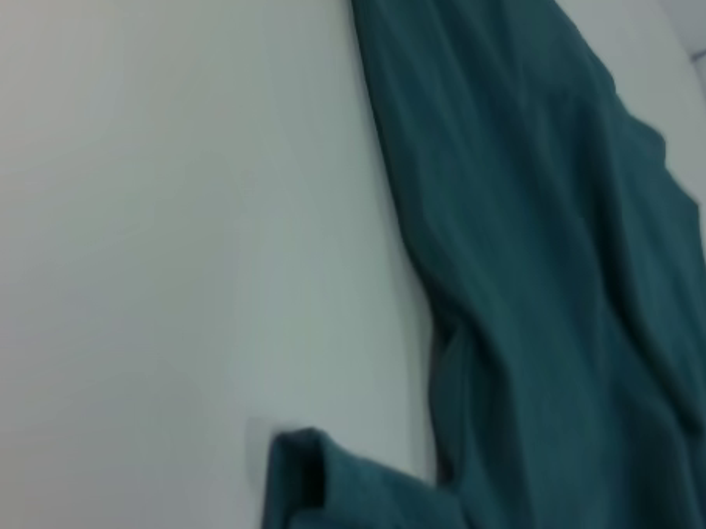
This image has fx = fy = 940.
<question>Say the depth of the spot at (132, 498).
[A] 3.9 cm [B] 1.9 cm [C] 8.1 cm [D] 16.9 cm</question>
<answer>[D] 16.9 cm</answer>
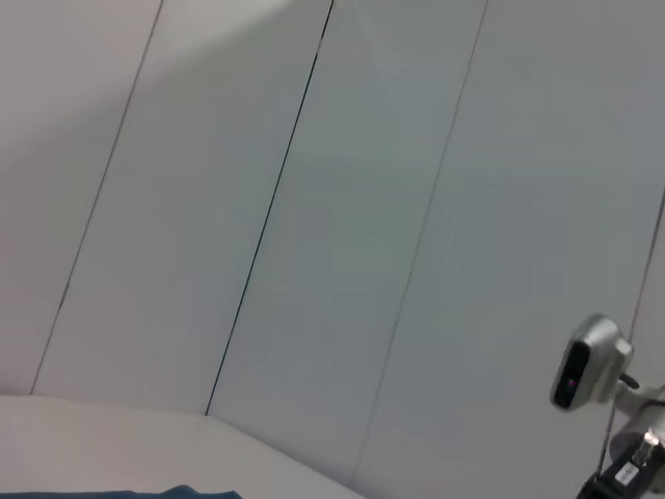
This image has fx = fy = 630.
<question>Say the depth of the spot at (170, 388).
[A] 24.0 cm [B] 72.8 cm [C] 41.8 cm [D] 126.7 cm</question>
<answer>[D] 126.7 cm</answer>
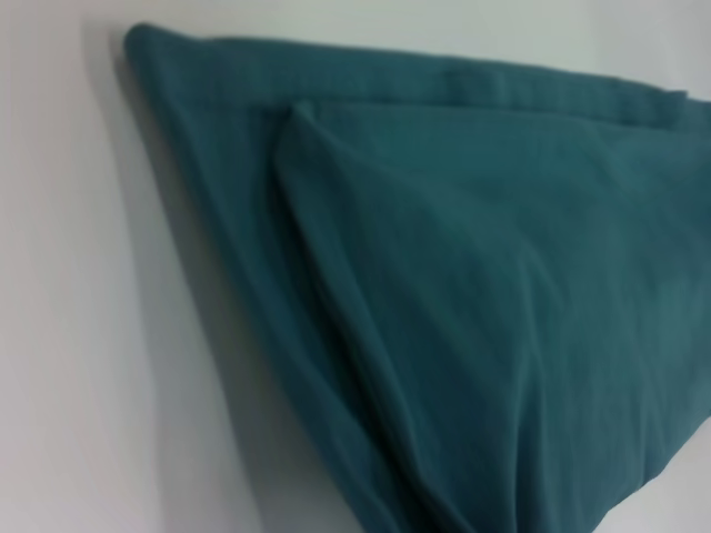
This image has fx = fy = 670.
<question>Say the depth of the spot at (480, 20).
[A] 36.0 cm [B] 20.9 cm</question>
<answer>[A] 36.0 cm</answer>
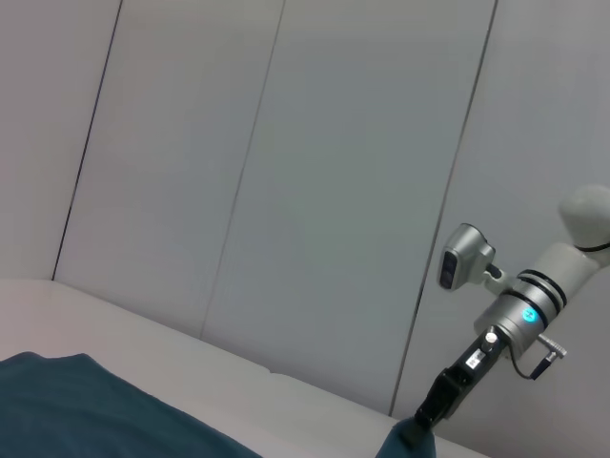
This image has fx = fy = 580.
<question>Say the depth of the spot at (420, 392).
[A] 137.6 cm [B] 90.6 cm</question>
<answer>[B] 90.6 cm</answer>
